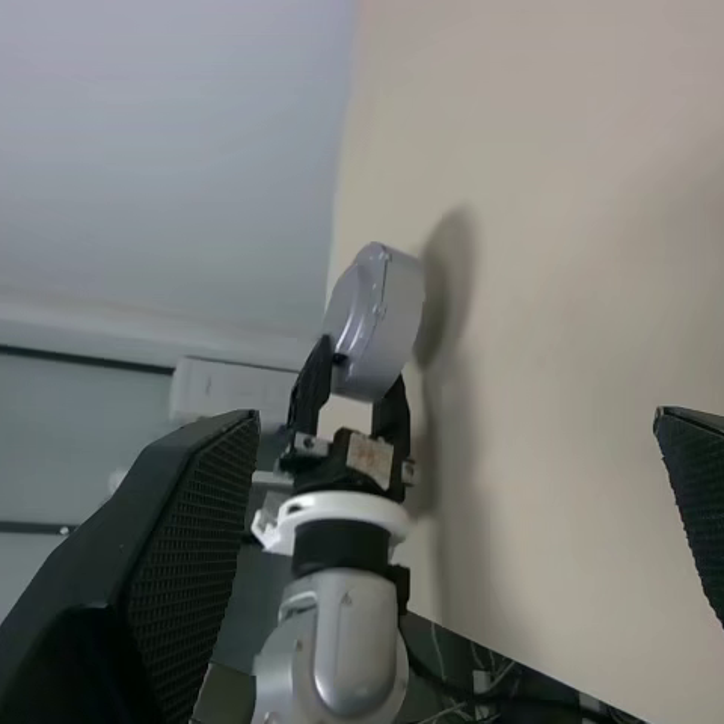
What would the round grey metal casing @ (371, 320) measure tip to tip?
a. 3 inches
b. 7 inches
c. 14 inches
a
